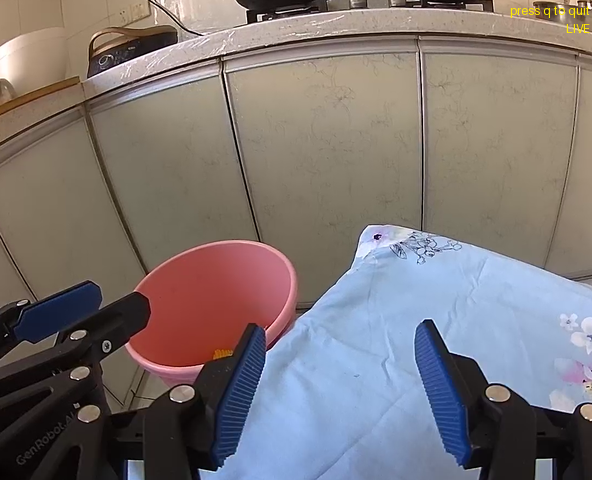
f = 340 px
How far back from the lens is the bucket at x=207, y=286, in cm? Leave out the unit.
48.6
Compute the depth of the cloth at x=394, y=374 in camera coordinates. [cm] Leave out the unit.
26.5
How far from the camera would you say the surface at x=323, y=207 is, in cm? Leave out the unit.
76.8
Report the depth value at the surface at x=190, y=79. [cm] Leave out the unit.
63.1
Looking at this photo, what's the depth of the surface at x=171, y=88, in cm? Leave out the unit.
64.5
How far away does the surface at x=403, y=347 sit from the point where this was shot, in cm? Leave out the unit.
28.4
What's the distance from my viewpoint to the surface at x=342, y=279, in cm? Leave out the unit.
37.3
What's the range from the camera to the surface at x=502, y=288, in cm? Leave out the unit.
30.7
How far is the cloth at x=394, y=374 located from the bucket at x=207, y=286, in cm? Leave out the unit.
31.2
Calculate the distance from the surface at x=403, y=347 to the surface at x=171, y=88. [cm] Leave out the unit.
67.2
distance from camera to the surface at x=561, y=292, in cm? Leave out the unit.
27.1
